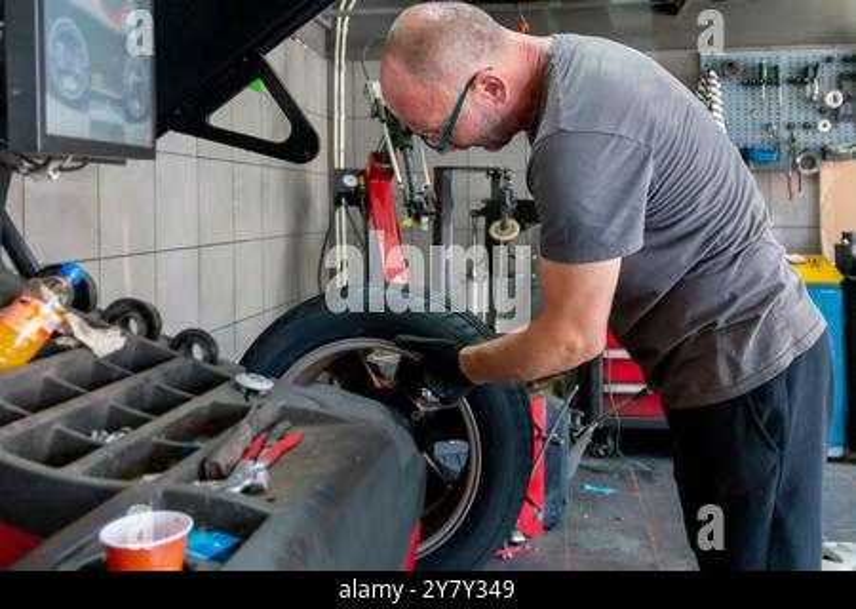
Looking through the camera, point [413, 88] is about 2.1 m away.
Looking through the camera, the eyeglasses is about 2.2 m away.
Looking through the camera, the blue machine part at [839, 360] is about 4.7 m away.
Looking through the camera, the hand tool at [238, 431] is about 1.9 m away.
Looking through the camera, point [786, 52] is about 5.3 m away.
Looking through the camera, the dark trousers is about 2.3 m away.
